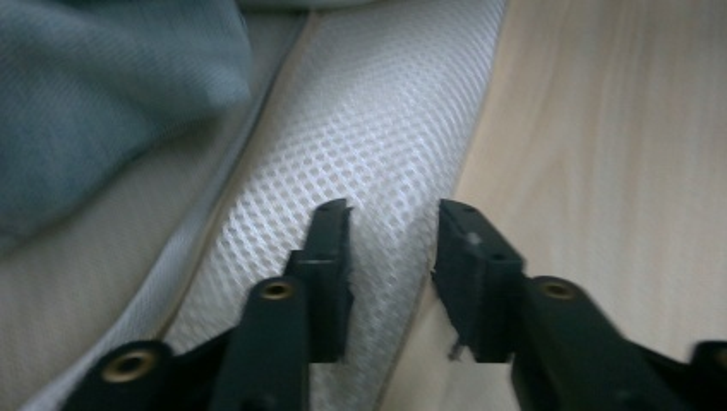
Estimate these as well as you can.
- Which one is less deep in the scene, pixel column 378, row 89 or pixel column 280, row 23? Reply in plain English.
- Out of pixel column 378, row 89 and pixel column 280, row 23, closest to the camera is pixel column 378, row 89.
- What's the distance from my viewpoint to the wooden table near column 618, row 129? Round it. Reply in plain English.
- The wooden table near column 618, row 129 has a depth from the camera of 13 cm.
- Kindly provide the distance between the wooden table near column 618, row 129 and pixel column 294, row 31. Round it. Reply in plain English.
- Going straight from the wooden table near column 618, row 129 to pixel column 294, row 31 covers 12 cm.
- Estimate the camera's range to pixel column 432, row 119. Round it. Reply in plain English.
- The estimated depth of pixel column 432, row 119 from the camera is 11 cm.
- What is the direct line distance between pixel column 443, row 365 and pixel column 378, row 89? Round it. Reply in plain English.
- Straight-line distance, pixel column 443, row 365 to pixel column 378, row 89: 8 cm.
